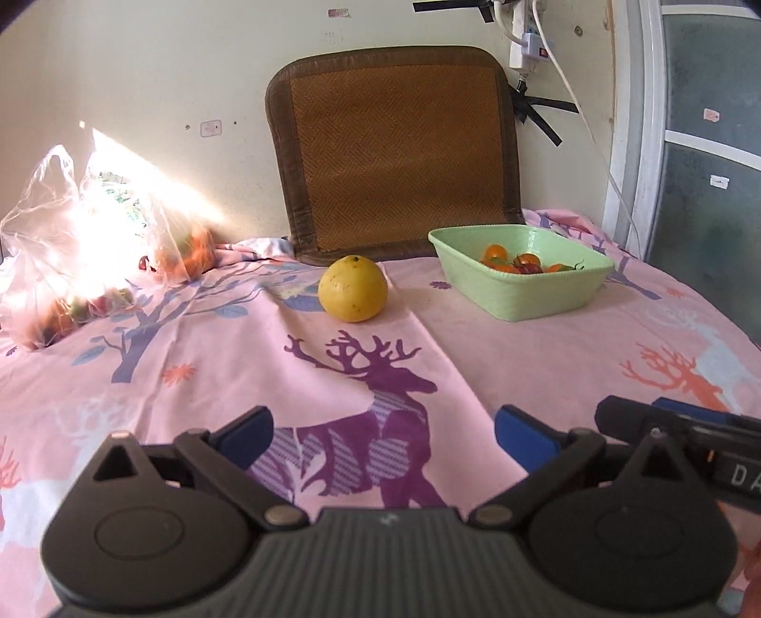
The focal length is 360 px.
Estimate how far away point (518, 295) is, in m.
0.298
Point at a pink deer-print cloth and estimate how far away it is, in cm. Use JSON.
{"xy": [384, 408], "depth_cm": 22.2}
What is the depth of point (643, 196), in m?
0.529
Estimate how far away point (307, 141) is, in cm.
46.1
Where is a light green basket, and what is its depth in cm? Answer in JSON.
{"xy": [508, 297], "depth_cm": 30.2}
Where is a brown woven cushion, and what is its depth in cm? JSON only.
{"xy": [395, 144], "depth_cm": 48.7}
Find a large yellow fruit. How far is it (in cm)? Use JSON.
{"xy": [352, 293], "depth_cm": 30.2}
